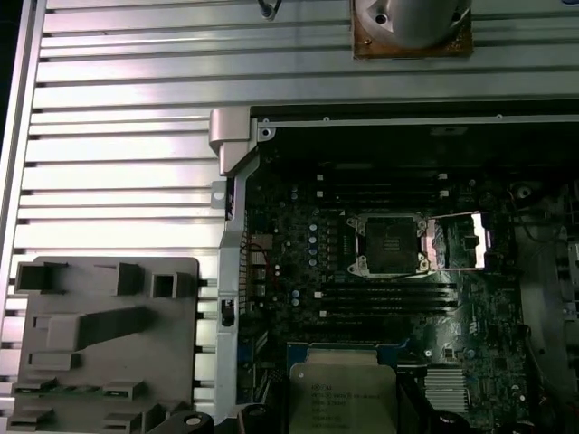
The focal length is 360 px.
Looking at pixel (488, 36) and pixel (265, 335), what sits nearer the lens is pixel (265, 335).
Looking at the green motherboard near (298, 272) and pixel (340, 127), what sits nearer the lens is pixel (340, 127).
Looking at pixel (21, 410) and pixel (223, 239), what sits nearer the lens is pixel (223, 239).
